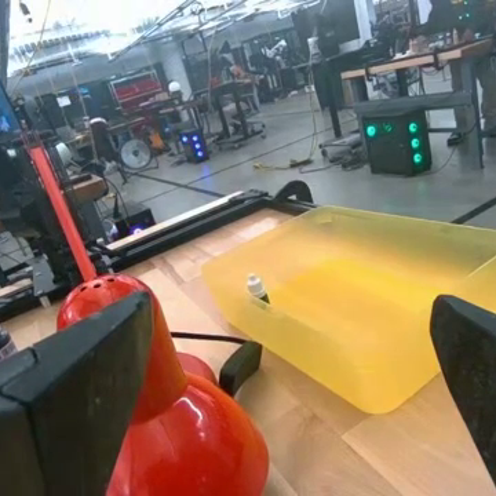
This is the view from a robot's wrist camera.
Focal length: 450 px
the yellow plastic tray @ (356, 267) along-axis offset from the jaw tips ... 38.8 cm.
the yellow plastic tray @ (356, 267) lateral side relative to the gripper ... Right.
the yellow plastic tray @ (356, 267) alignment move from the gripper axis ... 11.0 cm right; 14.9 cm down.
